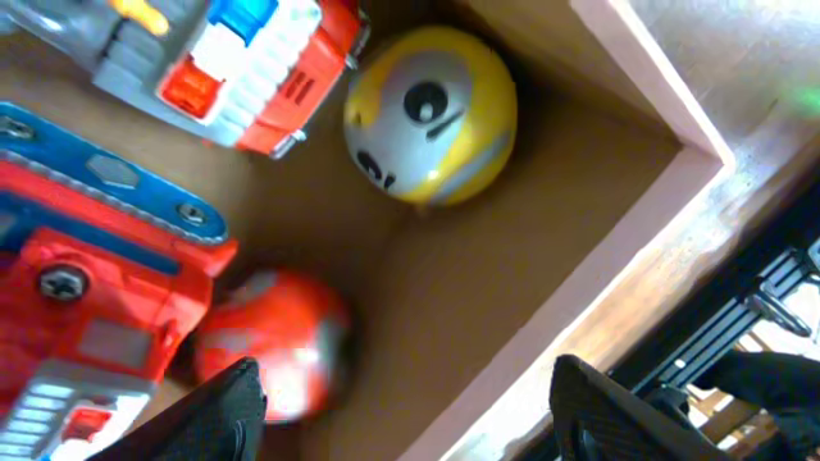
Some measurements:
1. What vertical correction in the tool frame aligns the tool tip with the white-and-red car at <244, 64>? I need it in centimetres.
Shift 6.6cm up.
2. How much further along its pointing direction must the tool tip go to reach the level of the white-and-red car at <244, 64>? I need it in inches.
The white-and-red car at <244, 64>: 0.7in.
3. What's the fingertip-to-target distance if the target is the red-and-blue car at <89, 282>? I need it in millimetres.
90mm away.
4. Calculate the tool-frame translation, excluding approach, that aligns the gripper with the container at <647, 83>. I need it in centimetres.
It's 4.9cm right and 6.2cm up in the gripper's frame.
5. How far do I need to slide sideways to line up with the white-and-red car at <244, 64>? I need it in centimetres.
About 3.3cm left, I think.
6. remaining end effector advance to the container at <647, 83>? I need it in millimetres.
18mm along the approach axis.
